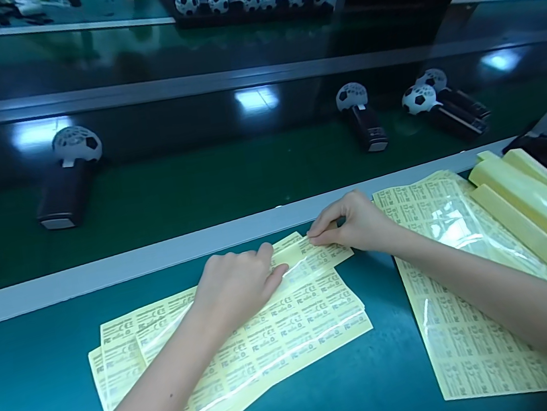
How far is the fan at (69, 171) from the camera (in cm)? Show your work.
Edges: (81, 126), (60, 229)
Actual size ≈ 15.3 cm
Size in the image = √((81 - 60)² + (229 - 126)²) = 105 px
Focal length ≈ 280 px
Depth = focal length · actual size / size in the image = 280 · 15.3 / 105 = 40.8 cm
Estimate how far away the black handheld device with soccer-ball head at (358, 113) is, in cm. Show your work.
Edges: (345, 84), (375, 152)
Actual size ≈ 14.7 cm
Size in the image = √((375 - 345)² + (152 - 84)²) = 74 px
Depth = focal length · actual size / size in the image = 280 · 14.7 / 74 = 55.6 cm
